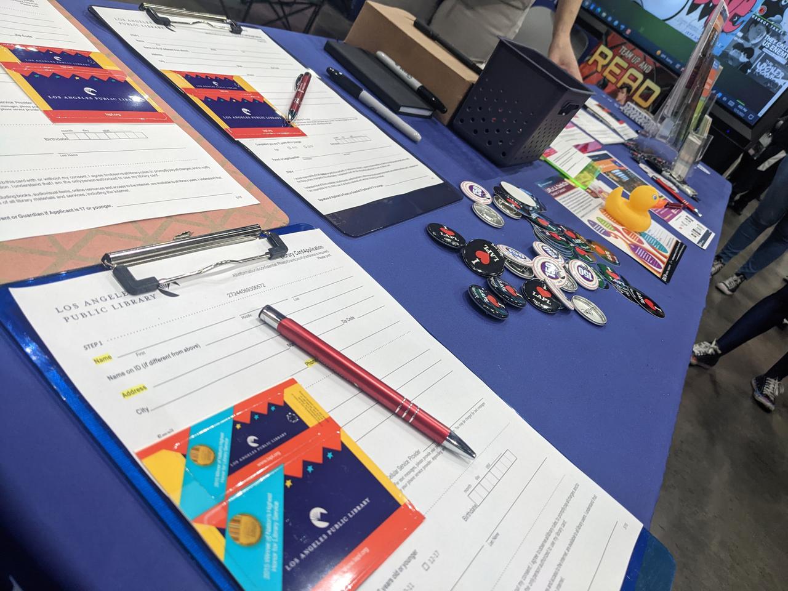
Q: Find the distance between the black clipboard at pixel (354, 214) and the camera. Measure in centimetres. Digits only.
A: 38.6
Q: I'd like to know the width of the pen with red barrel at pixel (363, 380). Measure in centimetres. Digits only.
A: 0.9
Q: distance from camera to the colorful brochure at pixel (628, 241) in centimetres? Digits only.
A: 60.0
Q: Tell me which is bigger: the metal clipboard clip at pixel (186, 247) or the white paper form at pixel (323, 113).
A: white paper form
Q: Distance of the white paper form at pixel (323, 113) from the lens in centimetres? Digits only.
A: 46.9
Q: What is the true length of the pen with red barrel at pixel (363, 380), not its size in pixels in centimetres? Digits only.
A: 12.9
